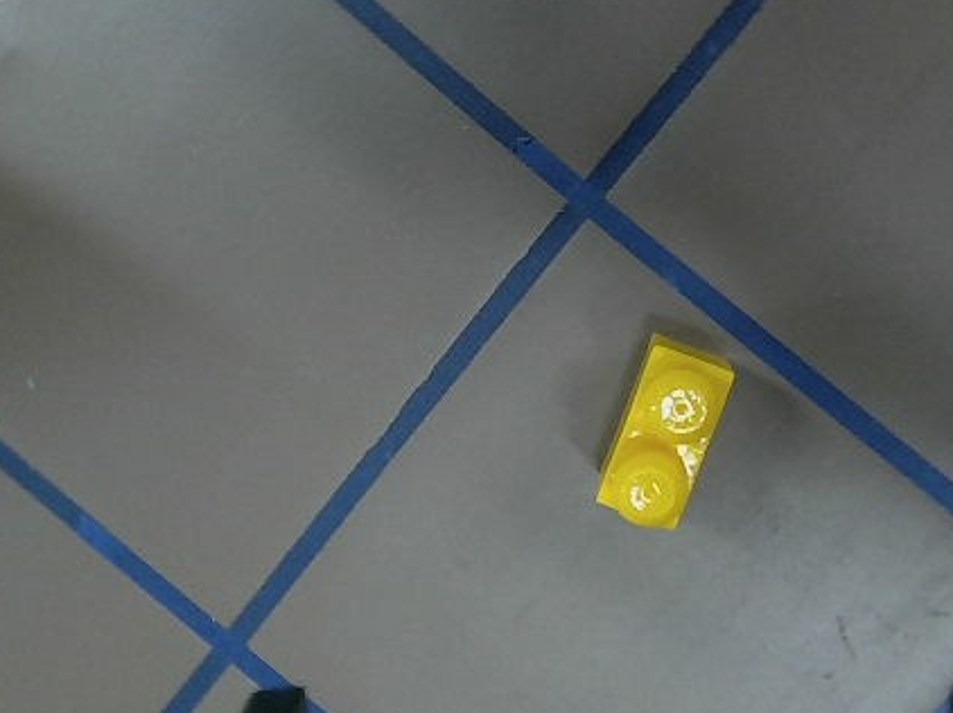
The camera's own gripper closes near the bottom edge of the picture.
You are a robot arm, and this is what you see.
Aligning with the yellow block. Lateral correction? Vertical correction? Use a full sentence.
The end effector points straight at the yellow block after shifting 3.2 centimetres right and 1.7 centimetres up.
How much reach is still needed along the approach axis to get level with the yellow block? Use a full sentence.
Depth-wise, along the approach, the yellow block lies in front of the fingers by 20.5 centimetres.
